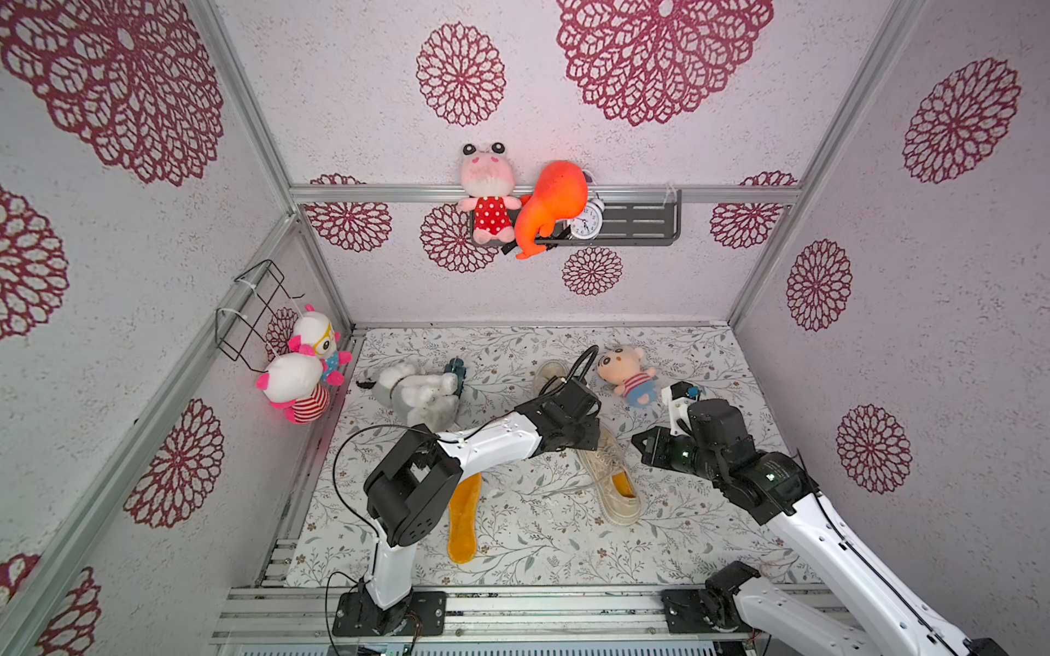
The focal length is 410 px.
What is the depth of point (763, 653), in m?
0.713
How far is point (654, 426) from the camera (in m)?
0.652
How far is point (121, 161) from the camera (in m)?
0.569
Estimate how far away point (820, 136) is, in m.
0.863
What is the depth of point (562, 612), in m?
0.772
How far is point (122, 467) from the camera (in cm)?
54.3
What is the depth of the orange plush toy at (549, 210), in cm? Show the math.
Edges: (526, 257), (572, 164)
Physical size ~ 21.1 cm
Size in the image = sqrt((572 - 526)**2 + (257 - 164)**2) = 104 px
Distance = focal length * physical size / size in the image = 410 * 21.1 / 104 = 83.2 cm
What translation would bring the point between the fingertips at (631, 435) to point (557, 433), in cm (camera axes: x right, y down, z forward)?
-14.4, -1.7, -8.1
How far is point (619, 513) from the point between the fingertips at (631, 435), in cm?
18.8
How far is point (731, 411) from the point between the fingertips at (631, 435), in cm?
23.7
